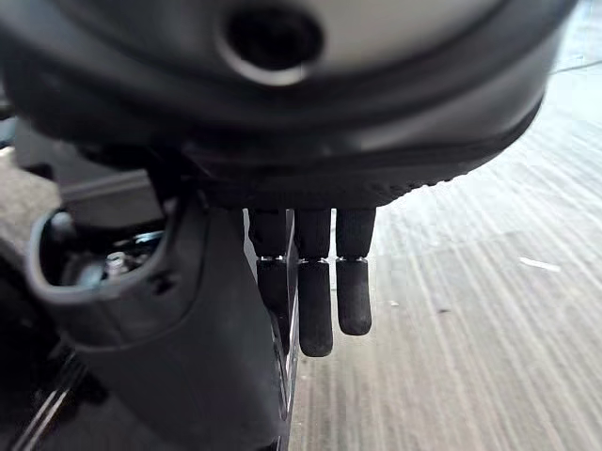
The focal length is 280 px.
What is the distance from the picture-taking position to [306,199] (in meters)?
0.069

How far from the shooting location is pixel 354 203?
7.5cm

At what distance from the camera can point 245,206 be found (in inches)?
2.70

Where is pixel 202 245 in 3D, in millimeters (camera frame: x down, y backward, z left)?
(2, -56, 19)

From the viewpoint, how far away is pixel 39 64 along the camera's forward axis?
0.132 ft

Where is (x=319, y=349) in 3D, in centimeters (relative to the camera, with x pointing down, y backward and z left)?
(5.2, -13.0, -0.9)

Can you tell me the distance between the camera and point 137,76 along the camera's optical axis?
0.043m

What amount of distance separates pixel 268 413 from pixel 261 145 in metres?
0.071

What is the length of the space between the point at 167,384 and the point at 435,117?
72 mm

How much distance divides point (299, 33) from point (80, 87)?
3.4cm

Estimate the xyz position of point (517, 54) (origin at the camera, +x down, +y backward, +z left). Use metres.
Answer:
(-0.029, -0.045, -0.035)

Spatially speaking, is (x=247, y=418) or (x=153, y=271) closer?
(x=153, y=271)

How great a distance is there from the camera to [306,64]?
0.045 m

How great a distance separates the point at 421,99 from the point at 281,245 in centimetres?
8.1

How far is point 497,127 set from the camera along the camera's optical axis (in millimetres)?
53

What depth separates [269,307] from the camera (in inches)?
4.48

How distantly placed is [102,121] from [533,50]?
0.070 meters

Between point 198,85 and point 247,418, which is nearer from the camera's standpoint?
point 198,85

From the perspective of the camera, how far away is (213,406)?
64 millimetres

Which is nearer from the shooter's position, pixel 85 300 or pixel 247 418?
pixel 85 300

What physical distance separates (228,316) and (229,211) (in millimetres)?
25
